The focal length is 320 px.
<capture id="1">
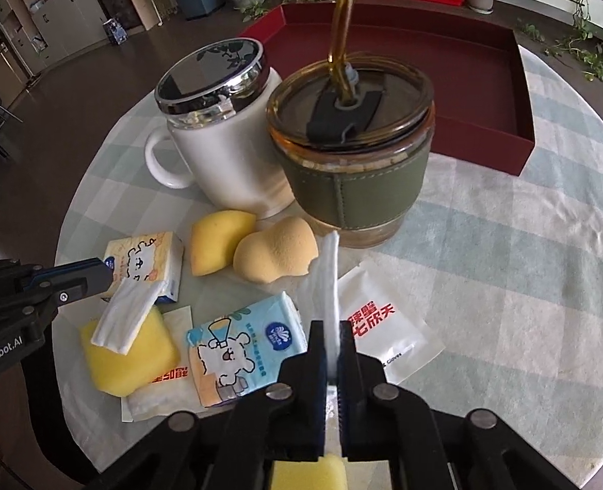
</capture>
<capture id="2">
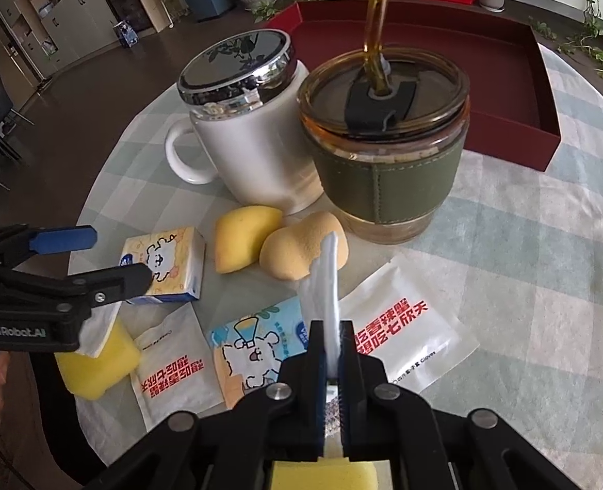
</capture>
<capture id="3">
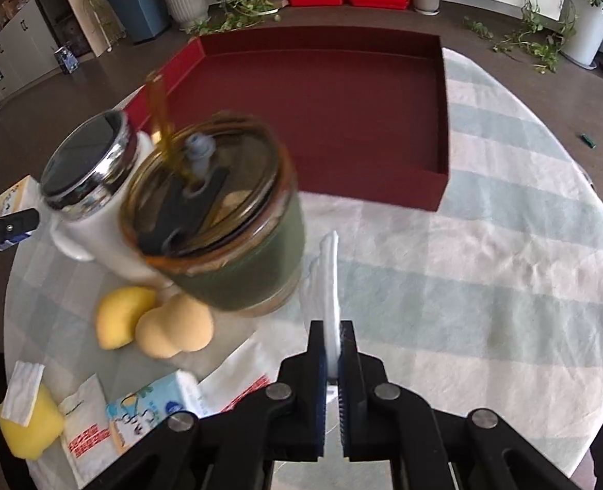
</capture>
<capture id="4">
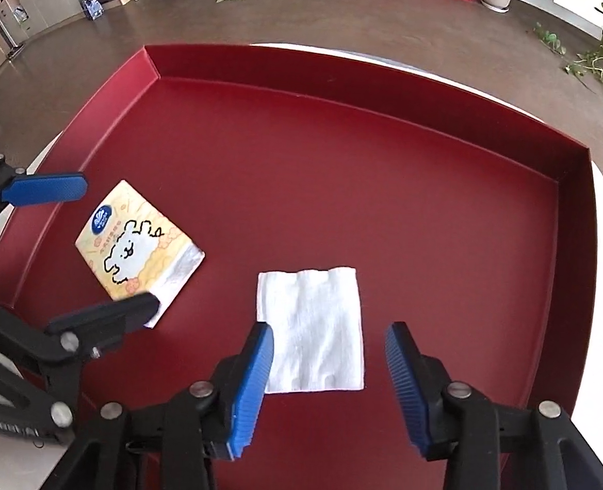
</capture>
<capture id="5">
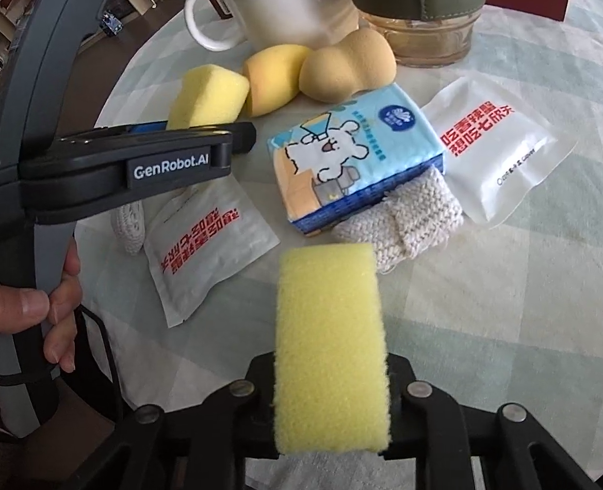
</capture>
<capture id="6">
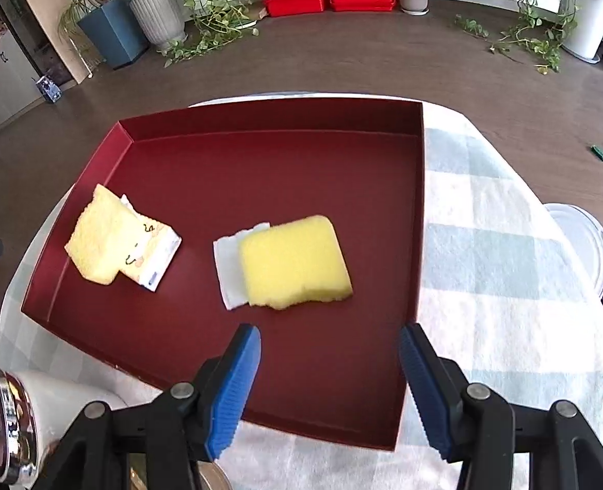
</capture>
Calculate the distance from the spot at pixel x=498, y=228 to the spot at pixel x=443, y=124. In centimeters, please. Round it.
About 12 cm apart.
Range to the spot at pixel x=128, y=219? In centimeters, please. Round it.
It's 22 cm away.
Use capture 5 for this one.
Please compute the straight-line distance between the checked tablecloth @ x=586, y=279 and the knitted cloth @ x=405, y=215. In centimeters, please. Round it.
roughly 9 cm
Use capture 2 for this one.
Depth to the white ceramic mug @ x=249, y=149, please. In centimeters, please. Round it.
That's 18 cm.
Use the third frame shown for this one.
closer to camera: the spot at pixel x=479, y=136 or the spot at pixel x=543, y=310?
The closer one is the spot at pixel x=543, y=310.
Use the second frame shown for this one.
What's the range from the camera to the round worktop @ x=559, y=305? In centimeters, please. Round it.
Around 16 cm.
